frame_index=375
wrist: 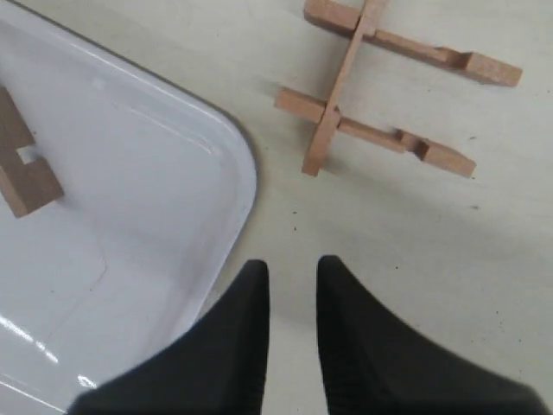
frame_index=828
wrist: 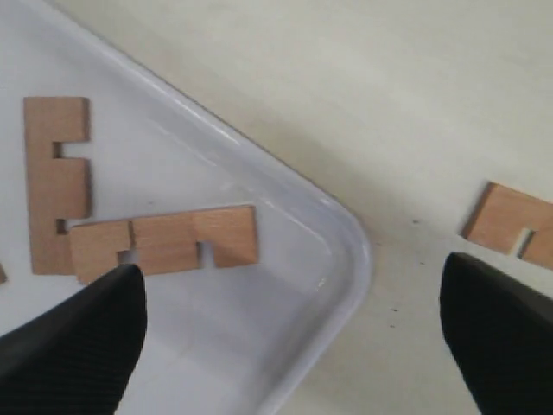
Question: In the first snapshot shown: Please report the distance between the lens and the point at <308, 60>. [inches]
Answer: 6.7 inches

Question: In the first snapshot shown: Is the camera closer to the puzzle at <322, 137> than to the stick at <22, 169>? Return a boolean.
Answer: true

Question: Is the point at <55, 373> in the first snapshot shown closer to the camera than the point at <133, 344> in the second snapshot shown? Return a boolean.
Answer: false

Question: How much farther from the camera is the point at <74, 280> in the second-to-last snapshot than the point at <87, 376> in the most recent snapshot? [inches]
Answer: 4.5 inches

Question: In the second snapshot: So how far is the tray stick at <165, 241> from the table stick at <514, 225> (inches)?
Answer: 5.6 inches

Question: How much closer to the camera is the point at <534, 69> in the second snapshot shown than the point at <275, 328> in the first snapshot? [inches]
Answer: 1.5 inches

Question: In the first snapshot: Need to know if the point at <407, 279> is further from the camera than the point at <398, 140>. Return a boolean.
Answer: true

